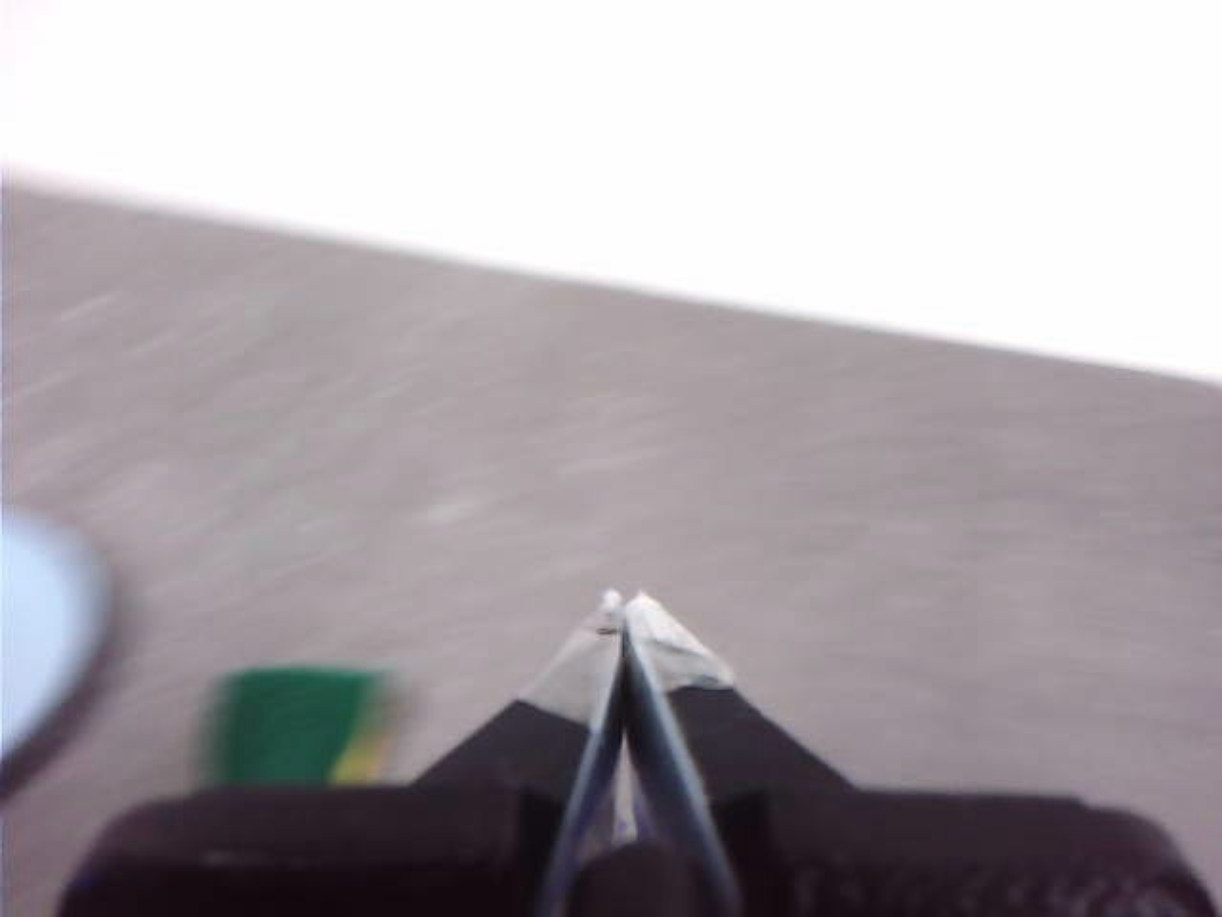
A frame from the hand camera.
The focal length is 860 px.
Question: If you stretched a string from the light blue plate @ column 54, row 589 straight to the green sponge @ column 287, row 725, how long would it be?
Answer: approximately 0.156 metres

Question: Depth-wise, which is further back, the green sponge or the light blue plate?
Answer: the light blue plate

